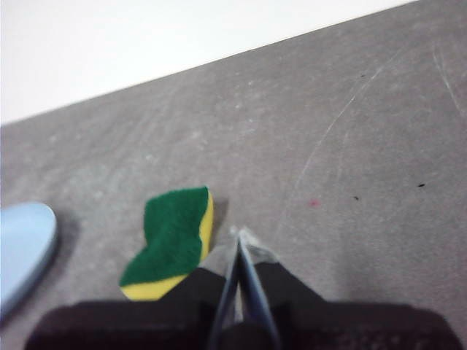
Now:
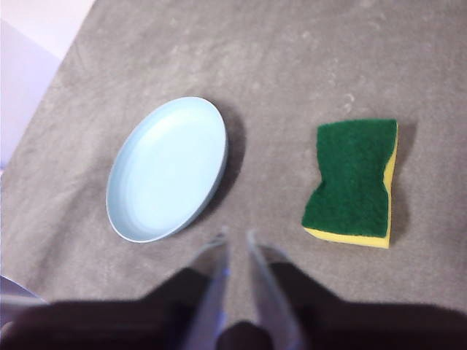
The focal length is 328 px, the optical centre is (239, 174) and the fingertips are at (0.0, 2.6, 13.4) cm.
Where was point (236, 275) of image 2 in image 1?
out of view
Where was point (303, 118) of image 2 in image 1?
[138, 210]
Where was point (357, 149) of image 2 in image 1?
[176, 209]
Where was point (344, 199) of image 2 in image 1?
[161, 249]
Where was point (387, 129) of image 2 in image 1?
[201, 193]
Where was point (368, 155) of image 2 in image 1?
[185, 213]
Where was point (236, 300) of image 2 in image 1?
out of view
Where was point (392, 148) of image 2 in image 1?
[206, 207]
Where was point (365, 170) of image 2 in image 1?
[182, 225]
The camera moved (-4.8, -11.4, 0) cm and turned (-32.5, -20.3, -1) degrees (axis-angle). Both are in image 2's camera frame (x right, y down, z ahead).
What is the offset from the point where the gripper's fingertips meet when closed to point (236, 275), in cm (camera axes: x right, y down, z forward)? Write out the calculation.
Same point in image 1: out of view, so can't triangulate
Depth by eye: about 32.6 cm
Right of the camera = (x - centre x) * depth / focal length = (236 - 239) * 32.6 / 328 = -0.3 cm
Down from the camera = (y - centre y) * depth / focal length = (275 - 174) * 32.6 / 328 = 10.0 cm
Offset = (right, down, depth) - fingertips = (-0.3, 10.0, 32.6) - (0.0, 2.6, 13.4) = (-0.3, 7.4, 19.2) cm
Would the fingertips close on that exact spot? no
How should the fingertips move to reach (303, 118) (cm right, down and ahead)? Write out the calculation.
Same point in image 1: (138, 210)
Lens distortion: small
With the camera's turn undone = (138, 210) rotated by (32.5, 20.3, 1) degrees = (257, 12)
Parallax in y = 12 - 118 = -106 px
Pixels from centre = 12 - 174 = -162 px
Depth = (focal length * move down - pixels from centre * move ahead) / parallax = (328 * (-11.4) - (-162) * 0) / (-106) = (-3739.2 - 0) / (-106) = -3739.2 / (-106) = 35.3 cm
Right of the camera = (x - centre x) * depth / focal length = (303 - 239) * 35.3 / 328 = 6.9 cm
Down from the camera = (y - centre y) * depth / focal length = (118 - 174) * 35.3 / 328 = -6.0 cm
Offset = (right, down, depth) - fingertips = (6.9, -6.0, 35.3) - (0.0, 2.6, 13.4) = (6.9, -8.6, 21.9) cm
Would the fingertips close on that exact spot? no
